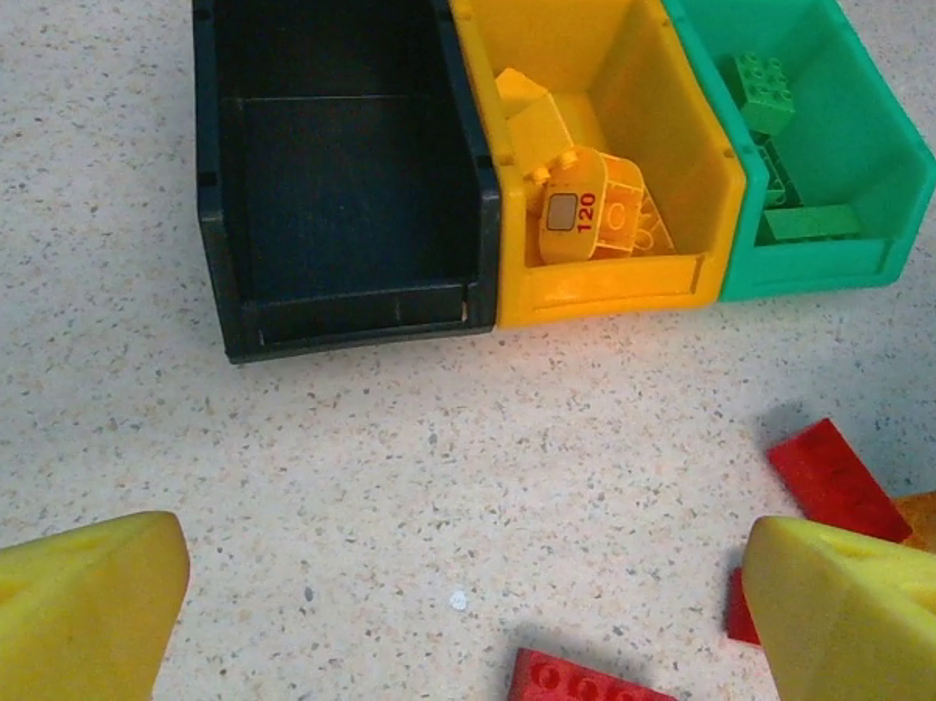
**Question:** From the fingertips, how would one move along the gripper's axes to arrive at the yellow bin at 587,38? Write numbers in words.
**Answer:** right by seven centimetres, up by six centimetres and forward by thirty-two centimetres

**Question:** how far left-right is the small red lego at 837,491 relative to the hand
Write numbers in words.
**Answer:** right by eighteen centimetres

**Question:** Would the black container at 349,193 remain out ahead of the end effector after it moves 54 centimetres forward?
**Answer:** no

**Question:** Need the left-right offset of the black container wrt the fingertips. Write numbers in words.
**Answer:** left by six centimetres

